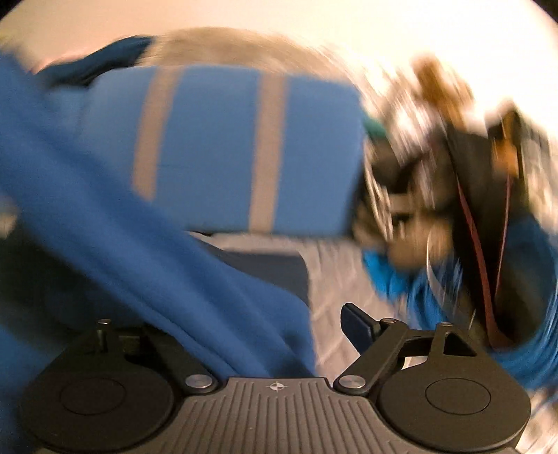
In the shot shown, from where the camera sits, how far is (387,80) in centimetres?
47.9

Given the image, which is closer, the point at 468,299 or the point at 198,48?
the point at 468,299

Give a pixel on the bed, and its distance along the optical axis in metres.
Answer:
[335,279], 0.387 metres

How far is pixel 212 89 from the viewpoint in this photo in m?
0.35

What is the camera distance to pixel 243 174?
0.39 meters

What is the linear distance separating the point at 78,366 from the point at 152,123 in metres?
0.40

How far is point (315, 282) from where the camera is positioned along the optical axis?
0.38m

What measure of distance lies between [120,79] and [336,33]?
0.50 meters

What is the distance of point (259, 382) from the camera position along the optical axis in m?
0.06

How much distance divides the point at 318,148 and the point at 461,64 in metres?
0.67

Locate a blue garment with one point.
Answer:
[174,265]

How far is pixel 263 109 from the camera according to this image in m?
0.37

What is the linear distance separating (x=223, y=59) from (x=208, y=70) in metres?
0.11

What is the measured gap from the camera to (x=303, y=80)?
15.30 inches

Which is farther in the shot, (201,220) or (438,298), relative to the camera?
(201,220)

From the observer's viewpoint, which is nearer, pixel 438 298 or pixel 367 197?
pixel 438 298

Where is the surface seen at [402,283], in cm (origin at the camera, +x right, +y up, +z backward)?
(18.8, -5.8, -36.2)

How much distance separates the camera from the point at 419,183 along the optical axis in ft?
1.20

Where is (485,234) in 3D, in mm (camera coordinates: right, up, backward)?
(290, 14, -281)
